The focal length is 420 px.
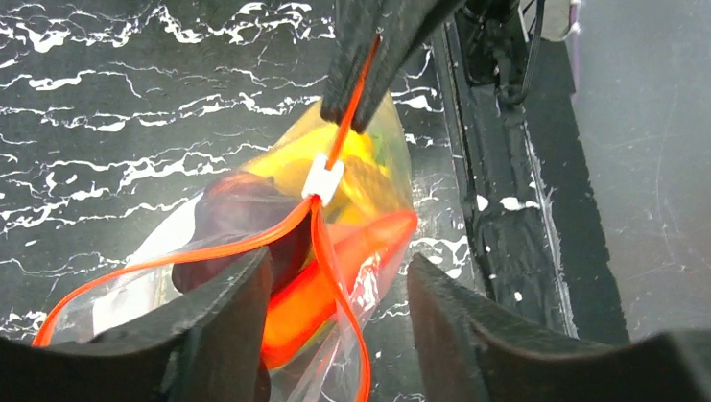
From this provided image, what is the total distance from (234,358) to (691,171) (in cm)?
50.3

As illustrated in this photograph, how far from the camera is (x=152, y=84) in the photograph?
1.395 ft

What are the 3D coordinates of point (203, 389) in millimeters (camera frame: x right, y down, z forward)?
(-30, 38, 81)

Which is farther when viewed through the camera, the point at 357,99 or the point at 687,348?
the point at 357,99

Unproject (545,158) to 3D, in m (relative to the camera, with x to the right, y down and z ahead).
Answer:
(0.191, -0.042, 0.423)

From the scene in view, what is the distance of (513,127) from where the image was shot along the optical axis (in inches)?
17.09

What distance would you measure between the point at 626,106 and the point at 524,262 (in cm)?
20.9

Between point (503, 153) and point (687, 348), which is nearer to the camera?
point (687, 348)

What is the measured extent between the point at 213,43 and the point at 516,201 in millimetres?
355

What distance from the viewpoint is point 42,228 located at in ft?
1.24

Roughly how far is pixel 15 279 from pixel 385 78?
415mm

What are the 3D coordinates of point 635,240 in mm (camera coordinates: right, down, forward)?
(272, 38, 407)

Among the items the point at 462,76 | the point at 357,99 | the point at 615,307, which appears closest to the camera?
the point at 357,99

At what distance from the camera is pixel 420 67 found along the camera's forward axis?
1.464 feet

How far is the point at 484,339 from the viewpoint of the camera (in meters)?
0.07

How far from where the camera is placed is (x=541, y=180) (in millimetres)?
416

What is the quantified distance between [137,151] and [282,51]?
18.1 cm

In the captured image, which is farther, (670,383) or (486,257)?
(486,257)

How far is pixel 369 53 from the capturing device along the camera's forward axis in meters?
0.12

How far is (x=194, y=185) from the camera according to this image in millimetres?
399

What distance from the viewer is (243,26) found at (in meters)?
0.45

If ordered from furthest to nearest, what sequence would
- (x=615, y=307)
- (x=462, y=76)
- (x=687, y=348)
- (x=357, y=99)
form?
1. (x=462, y=76)
2. (x=615, y=307)
3. (x=357, y=99)
4. (x=687, y=348)

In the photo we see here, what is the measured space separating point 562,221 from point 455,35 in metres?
0.23
